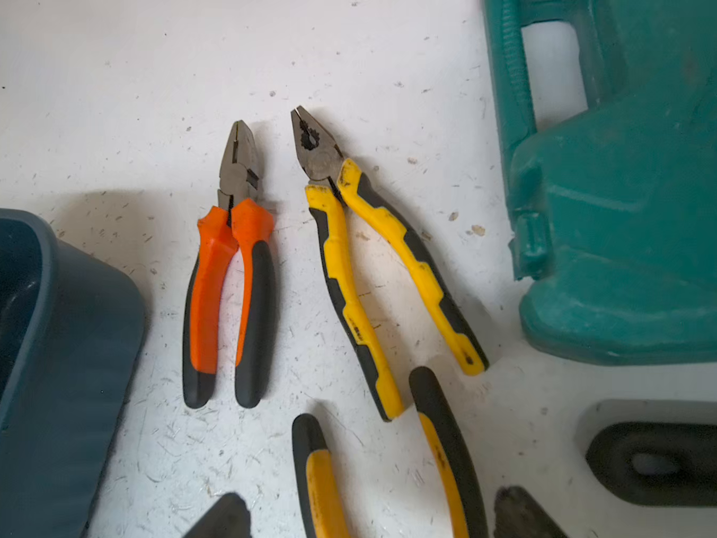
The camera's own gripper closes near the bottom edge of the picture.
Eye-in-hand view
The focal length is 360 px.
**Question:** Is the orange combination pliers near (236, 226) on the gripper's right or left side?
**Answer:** Pretty sure it's left.

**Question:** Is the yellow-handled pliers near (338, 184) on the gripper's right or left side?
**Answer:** Pretty sure it's left.

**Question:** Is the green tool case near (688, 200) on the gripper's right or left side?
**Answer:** Pretty sure it's right.

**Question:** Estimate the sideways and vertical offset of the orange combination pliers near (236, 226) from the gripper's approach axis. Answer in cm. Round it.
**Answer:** You'd move 8 centimeters left and 4 centimeters up.

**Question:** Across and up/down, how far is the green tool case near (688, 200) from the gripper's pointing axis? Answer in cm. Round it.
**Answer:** Go 9 centimeters right and 7 centimeters up.

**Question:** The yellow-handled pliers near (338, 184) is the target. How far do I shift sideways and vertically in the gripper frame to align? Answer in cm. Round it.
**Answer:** Shift 2 centimeters left and 6 centimeters up.

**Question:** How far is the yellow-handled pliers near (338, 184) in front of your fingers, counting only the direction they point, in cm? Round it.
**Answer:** About 14 centimeters, forward only.

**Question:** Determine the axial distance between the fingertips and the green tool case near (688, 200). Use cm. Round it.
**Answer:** Around 5 centimeters forward.

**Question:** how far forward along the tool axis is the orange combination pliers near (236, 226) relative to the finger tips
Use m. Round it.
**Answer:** Roughly 0.14 meters.

